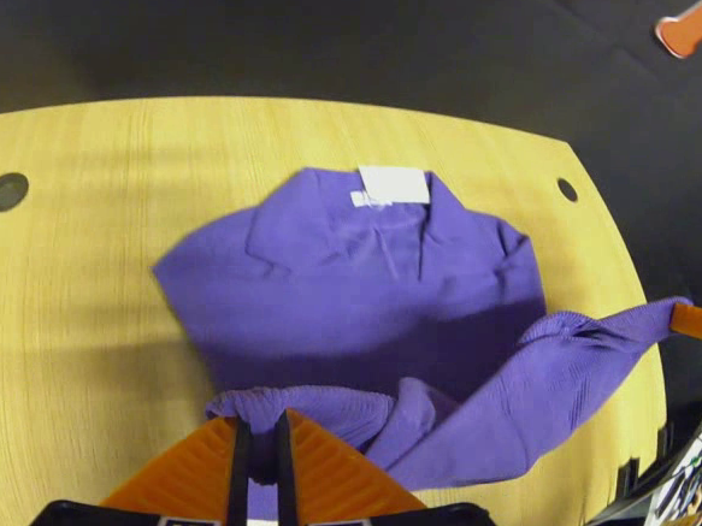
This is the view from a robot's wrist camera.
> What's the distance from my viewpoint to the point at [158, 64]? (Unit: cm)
33.4 cm
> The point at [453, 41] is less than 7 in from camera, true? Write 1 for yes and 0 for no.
0
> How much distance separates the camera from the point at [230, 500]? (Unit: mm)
80 mm
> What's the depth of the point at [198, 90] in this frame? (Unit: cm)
40.3 cm
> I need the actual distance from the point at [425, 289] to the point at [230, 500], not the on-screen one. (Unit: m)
0.347 m
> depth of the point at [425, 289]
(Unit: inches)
16.0 in
